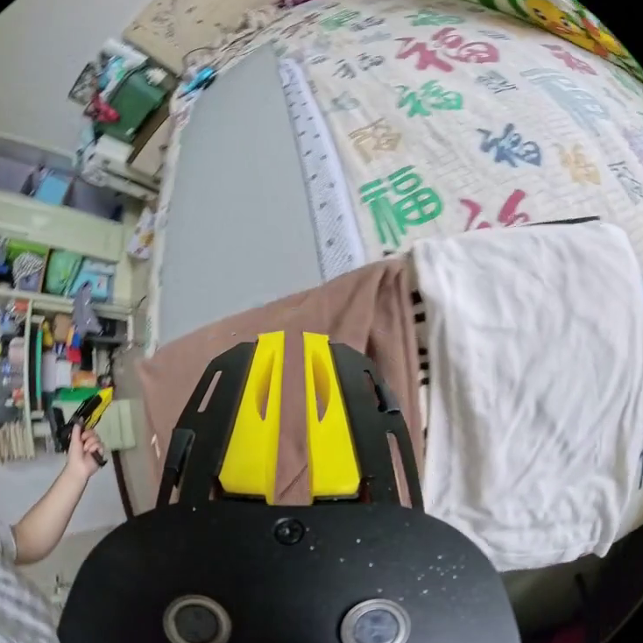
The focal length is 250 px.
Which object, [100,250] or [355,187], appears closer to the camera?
[355,187]

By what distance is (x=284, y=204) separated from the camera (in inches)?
21.90

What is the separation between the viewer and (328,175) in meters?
0.50

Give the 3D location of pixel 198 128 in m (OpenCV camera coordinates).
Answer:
(-0.592, -1.014, 0.954)

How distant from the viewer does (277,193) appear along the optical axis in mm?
574

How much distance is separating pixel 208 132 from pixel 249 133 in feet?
1.26

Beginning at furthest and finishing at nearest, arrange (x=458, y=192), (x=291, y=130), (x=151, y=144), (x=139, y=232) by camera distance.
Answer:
(x=139, y=232) → (x=151, y=144) → (x=291, y=130) → (x=458, y=192)

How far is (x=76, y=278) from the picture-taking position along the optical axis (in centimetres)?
201.1

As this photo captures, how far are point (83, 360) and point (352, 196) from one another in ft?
11.94

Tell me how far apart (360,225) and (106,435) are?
330.7cm

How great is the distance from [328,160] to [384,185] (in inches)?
6.34

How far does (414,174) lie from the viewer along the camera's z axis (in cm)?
40.9

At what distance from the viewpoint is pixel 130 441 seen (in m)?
2.24

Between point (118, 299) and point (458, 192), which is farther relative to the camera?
point (118, 299)

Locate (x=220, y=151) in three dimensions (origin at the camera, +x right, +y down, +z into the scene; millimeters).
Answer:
(-360, -651, 766)

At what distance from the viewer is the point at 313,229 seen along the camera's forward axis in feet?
1.66

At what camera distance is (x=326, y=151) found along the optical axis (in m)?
0.52

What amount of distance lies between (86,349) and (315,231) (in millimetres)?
3555

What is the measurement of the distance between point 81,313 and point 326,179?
2477mm

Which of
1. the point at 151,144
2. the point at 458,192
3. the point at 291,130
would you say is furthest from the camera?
the point at 151,144

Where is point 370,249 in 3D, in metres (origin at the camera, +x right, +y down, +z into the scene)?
(0.091, -0.132, 0.441)

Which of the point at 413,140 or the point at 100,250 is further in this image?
the point at 100,250

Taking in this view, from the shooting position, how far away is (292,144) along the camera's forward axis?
57.6 cm
